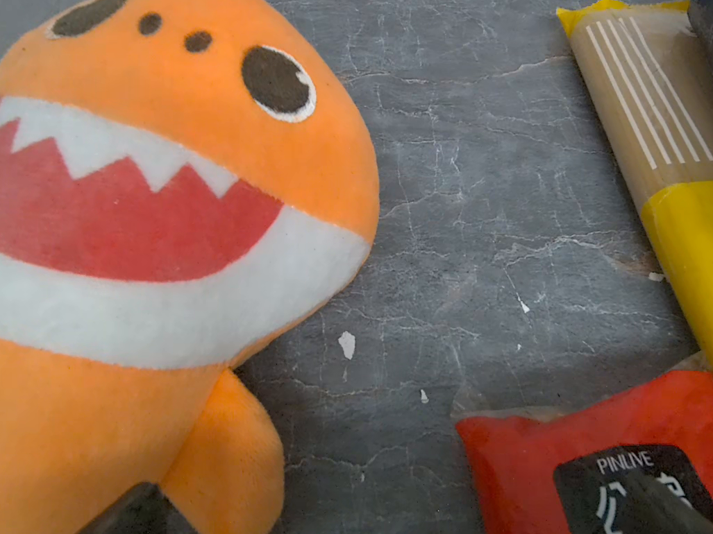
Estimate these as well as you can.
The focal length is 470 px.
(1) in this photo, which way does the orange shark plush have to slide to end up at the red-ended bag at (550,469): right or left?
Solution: right
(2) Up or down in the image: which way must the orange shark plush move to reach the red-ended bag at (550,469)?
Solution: down
